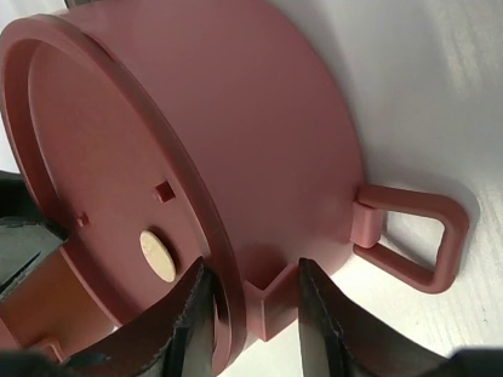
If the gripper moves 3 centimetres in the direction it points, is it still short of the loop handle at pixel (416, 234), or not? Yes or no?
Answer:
no
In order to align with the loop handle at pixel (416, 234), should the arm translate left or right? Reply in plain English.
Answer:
The side of the gripper that the loop handle at pixel (416, 234) is on is the right.
